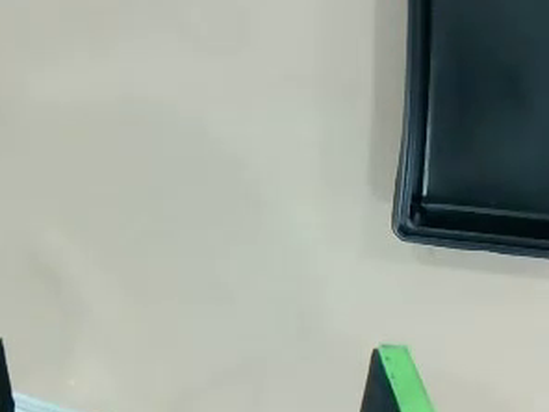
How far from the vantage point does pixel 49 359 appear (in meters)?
0.515

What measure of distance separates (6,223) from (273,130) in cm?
23.2

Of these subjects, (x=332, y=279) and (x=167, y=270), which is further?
(x=167, y=270)

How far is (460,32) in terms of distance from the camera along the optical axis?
1.168 feet

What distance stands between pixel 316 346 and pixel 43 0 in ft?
0.990

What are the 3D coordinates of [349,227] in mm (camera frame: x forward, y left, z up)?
(410, -47, -13)

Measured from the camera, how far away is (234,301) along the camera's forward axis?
0.448m

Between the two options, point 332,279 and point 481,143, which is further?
point 332,279

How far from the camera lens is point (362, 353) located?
0.431 meters

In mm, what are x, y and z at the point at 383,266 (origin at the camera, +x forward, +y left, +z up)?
(410, -68, -38)

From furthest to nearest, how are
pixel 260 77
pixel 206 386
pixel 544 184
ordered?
pixel 206 386 → pixel 260 77 → pixel 544 184

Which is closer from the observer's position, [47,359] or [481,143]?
[481,143]

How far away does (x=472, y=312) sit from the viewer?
1.317ft

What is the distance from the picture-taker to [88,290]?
48.2cm

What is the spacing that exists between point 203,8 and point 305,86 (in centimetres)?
8.0

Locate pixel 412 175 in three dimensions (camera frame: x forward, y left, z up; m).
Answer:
(0.367, -0.078, 0.017)

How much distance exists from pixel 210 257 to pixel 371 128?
139 millimetres

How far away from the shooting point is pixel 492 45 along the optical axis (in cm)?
35.3

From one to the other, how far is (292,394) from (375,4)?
0.871ft

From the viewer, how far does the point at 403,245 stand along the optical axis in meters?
0.403

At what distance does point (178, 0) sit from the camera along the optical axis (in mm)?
399

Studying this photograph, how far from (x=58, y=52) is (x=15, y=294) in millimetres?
203

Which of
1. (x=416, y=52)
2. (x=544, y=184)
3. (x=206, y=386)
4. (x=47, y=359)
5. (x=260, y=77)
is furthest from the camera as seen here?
(x=47, y=359)
